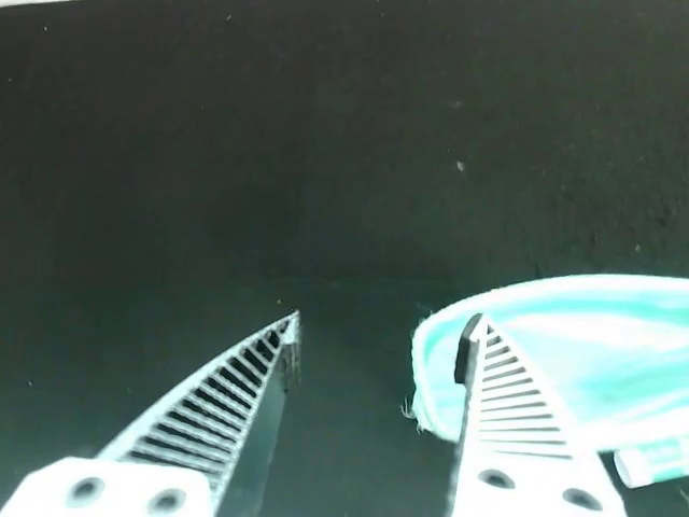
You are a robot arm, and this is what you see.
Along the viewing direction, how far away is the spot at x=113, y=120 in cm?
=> 47.8 cm, roughly.
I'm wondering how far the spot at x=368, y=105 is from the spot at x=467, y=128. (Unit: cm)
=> It's about 9.0 cm.
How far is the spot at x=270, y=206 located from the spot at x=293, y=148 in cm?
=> approx 5.8 cm
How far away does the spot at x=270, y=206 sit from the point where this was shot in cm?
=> Depth: 41.4 cm.
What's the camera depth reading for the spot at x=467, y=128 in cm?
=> Roughly 40.6 cm.
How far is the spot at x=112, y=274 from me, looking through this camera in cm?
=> It's about 41.9 cm away.
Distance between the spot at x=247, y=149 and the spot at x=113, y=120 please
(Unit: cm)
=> About 14.8 cm.
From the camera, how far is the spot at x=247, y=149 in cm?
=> The camera is 43.9 cm from the spot at x=247, y=149.
